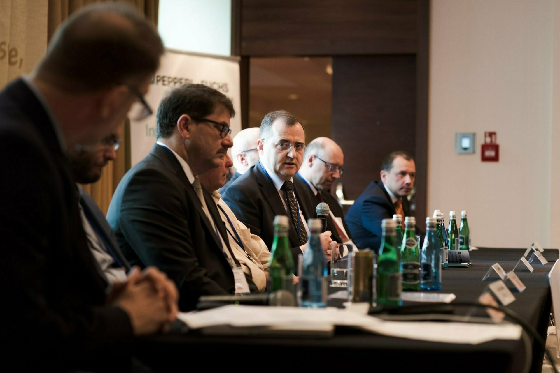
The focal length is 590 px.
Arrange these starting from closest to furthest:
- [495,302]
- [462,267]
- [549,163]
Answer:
[495,302] < [462,267] < [549,163]

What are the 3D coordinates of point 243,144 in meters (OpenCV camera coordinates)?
(-0.24, -0.28, 3.90)

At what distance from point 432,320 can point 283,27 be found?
16.9 feet

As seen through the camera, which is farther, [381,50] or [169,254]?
[381,50]

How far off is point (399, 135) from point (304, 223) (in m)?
2.94

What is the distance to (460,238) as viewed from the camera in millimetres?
3641

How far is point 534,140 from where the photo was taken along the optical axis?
5777 millimetres

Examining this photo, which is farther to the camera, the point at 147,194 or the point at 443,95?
the point at 443,95

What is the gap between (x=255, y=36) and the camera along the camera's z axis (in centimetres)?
611

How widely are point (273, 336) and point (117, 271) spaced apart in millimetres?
615

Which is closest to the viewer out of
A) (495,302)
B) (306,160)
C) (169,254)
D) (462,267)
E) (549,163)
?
(495,302)

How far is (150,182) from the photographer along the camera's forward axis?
190 cm

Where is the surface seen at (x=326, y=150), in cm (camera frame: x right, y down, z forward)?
(37, -28, 471)

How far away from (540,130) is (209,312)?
208 inches

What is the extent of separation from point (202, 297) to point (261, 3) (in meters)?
5.16

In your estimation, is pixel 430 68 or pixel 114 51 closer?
pixel 114 51

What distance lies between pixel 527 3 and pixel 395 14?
1.28 meters

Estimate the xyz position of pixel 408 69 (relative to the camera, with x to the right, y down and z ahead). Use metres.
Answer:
(1.31, -1.19, 6.03)

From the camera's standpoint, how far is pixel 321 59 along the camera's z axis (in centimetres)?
770

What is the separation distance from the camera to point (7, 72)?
3.67m

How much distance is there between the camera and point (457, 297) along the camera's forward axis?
1706 mm

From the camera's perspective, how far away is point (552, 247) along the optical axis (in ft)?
19.0

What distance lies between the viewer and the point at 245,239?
8.81 feet
